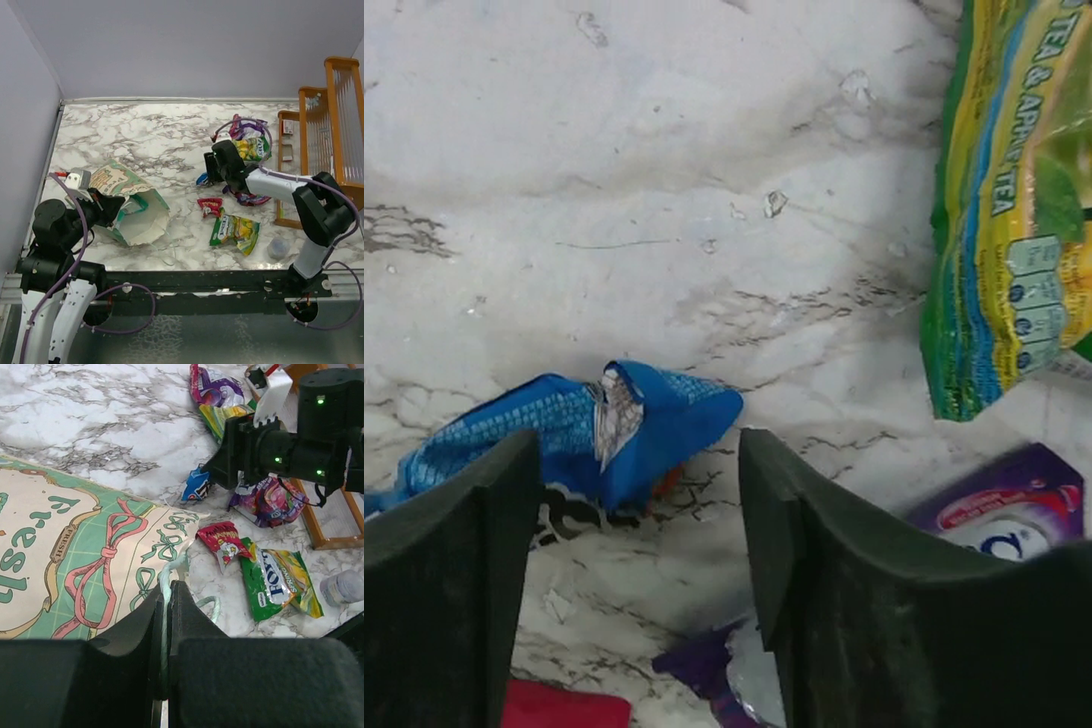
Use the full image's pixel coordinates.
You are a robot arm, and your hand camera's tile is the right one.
How far ahead, along the approach direction, is the blue packet seen at (665,419) from the gripper fingers? Use centimetres. Tell me briefly.
Something like 0.7 cm.
